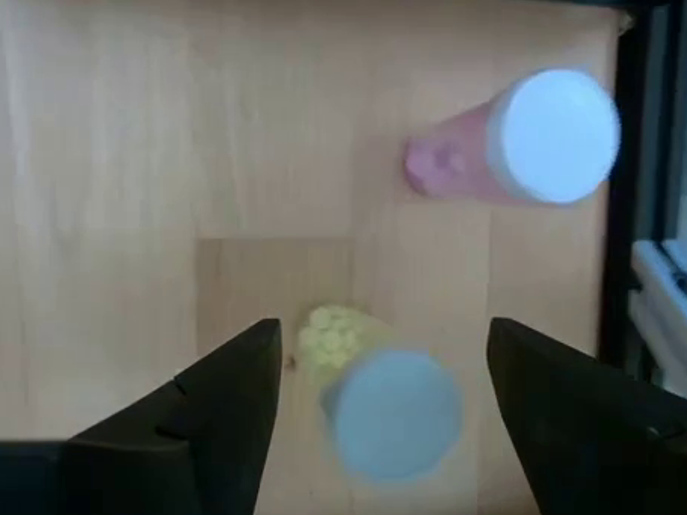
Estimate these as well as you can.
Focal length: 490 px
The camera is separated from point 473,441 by 17.3 cm.
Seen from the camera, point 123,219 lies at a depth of 13.8 cm.
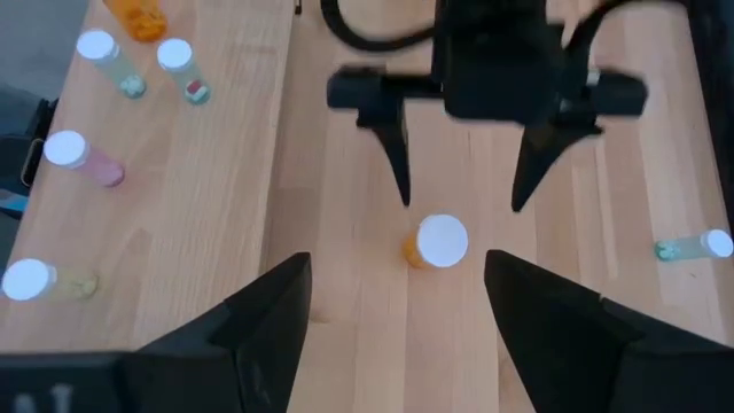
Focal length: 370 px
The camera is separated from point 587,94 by 20.3 cm.
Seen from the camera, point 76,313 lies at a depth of 29.2 cm.
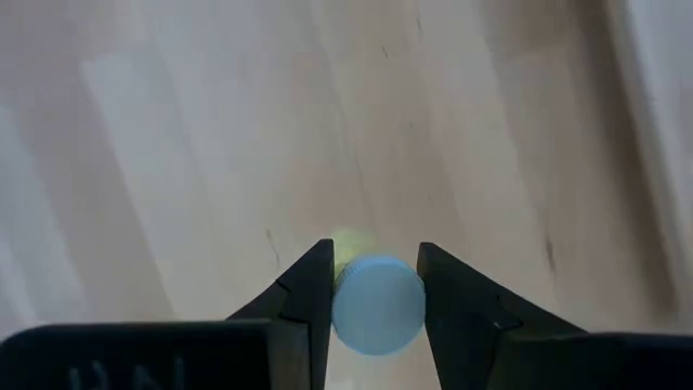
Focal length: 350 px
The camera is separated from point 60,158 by 21.2 cm.
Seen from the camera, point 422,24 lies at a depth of 20.9 cm.
